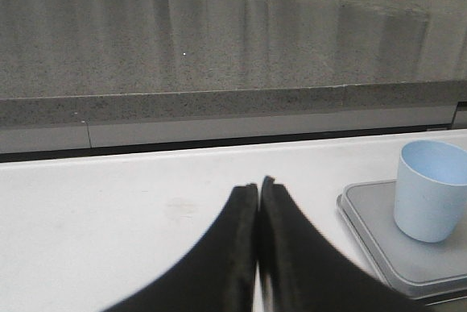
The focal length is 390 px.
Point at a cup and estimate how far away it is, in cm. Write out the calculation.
Pixel: (444, 189)
Edge pixels: (416, 239), (448, 143)
Size in pixels = sqrt((448 - 416)**2 + (239 - 143)**2) = 101 px
Actual size ~ 10.1 cm
Depth = focal length * actual size / size in pixels = 390 * 10.1 / 101 = 39.0 cm
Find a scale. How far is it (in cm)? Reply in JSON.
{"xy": [460, 276], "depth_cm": 36.6}
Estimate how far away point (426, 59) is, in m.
0.711
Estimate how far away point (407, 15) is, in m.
1.001
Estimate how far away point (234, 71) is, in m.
0.621
